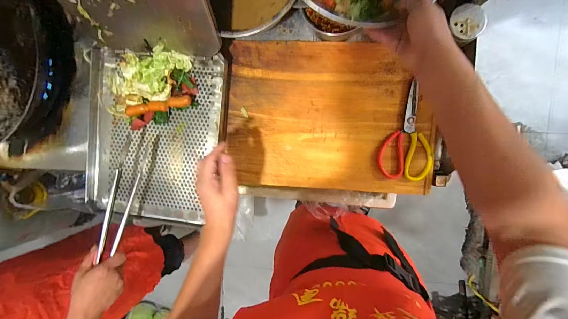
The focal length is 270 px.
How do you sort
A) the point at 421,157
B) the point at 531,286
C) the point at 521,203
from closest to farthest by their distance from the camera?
the point at 531,286 → the point at 521,203 → the point at 421,157

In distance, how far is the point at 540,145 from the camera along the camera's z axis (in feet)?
4.23

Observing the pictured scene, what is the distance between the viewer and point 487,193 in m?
0.32

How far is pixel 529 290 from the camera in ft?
0.78

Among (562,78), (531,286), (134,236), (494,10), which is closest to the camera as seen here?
(531,286)

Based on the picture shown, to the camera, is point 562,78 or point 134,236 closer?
point 134,236

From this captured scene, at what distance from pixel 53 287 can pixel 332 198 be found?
2.289 ft

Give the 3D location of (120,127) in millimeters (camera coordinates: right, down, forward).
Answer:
(-377, -73, 623)

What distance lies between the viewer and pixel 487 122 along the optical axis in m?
0.30

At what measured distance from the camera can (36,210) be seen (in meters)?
1.07

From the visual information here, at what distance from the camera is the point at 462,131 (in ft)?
1.08

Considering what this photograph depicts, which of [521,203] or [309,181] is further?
[309,181]

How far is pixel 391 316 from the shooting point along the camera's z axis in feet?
1.05

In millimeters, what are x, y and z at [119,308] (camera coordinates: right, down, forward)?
(-467, 424, 770)

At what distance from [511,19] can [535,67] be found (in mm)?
242

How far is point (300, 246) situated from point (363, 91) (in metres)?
0.38

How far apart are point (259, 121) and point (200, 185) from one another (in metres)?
0.25

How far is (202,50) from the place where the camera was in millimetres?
578

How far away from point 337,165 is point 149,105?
0.44 m

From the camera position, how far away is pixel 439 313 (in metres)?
1.29

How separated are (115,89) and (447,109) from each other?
2.161 feet

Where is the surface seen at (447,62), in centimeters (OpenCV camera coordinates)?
(19.9, -11.9, 33.0)

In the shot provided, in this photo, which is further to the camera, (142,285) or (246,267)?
(246,267)
